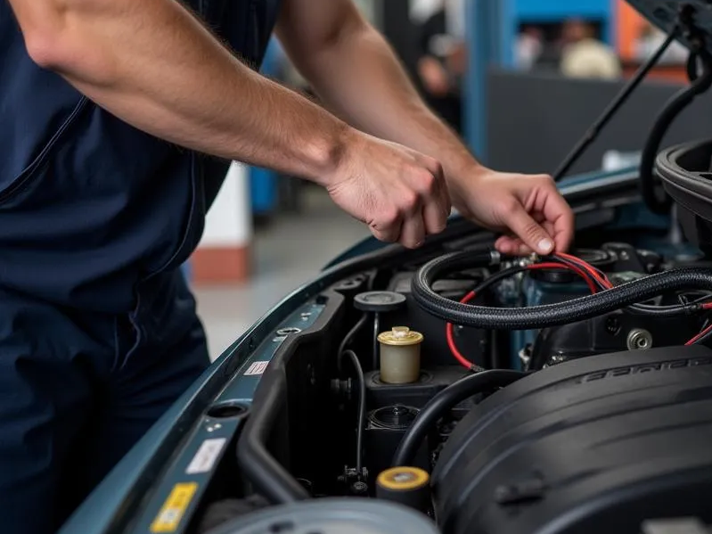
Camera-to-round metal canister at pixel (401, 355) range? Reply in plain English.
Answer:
Judging by eye, the round metal canister at pixel (401, 355) is 1.60 metres from the camera.
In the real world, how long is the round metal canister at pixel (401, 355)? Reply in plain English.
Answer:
Physically, the round metal canister at pixel (401, 355) is about 0.06 metres in length.
